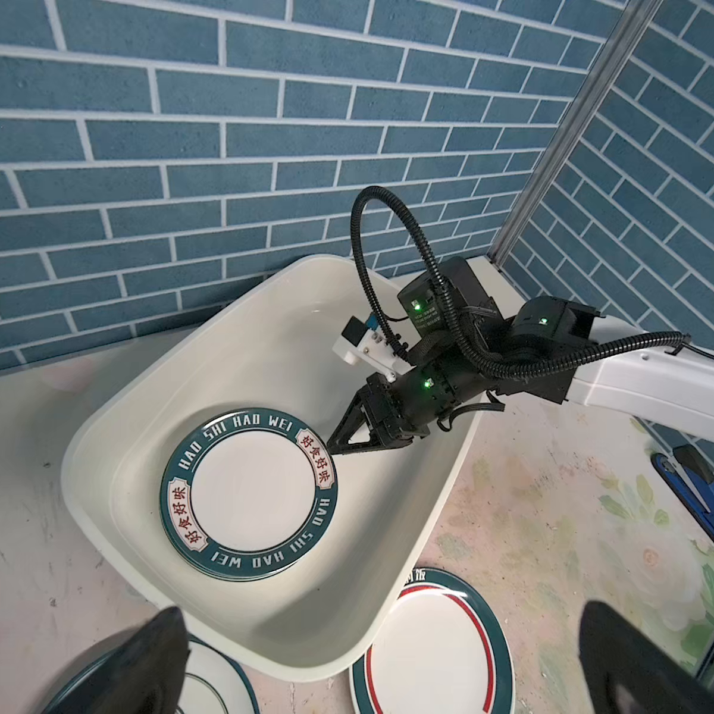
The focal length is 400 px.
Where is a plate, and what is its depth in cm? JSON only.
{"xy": [247, 497], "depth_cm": 43.9}
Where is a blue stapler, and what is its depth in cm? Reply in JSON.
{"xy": [695, 489], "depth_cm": 65.3}
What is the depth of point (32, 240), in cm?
39.9
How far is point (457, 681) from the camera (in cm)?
42.6
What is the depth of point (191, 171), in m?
0.43
